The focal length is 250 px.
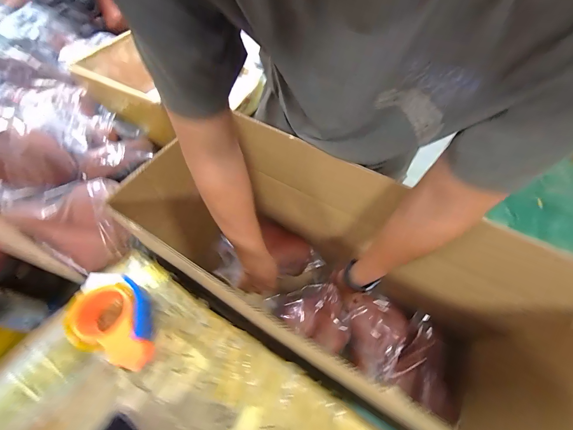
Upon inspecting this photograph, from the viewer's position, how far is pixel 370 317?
72.8 cm

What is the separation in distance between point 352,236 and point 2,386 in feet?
2.123

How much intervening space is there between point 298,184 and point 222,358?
0.389m

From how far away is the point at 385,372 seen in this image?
0.657m

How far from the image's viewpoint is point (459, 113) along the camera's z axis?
0.247 metres

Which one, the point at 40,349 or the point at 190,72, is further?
the point at 40,349

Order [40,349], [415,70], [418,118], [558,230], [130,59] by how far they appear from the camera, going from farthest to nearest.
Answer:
[558,230] > [130,59] > [40,349] > [418,118] > [415,70]

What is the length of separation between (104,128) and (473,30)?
63.6 cm

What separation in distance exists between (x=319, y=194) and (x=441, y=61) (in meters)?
0.381

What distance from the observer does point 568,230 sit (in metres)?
1.442

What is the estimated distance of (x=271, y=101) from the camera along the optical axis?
0.541m

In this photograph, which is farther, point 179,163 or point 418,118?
point 179,163

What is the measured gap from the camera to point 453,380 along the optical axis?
2.270 ft

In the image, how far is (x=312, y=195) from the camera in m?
0.610

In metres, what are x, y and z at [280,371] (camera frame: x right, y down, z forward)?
(-0.010, 0.249, 0.403)

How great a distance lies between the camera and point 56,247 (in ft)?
1.588

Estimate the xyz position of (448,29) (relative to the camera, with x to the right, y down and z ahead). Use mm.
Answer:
(128, -147, 200)

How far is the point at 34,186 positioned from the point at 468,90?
72.5cm

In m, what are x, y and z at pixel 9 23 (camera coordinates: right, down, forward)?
(-0.734, -0.507, 0.670)

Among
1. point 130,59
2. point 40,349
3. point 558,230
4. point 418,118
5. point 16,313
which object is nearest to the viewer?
point 418,118

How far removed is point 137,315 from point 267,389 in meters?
0.230

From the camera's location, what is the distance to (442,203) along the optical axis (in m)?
0.321

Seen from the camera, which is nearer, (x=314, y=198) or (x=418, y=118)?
(x=418, y=118)
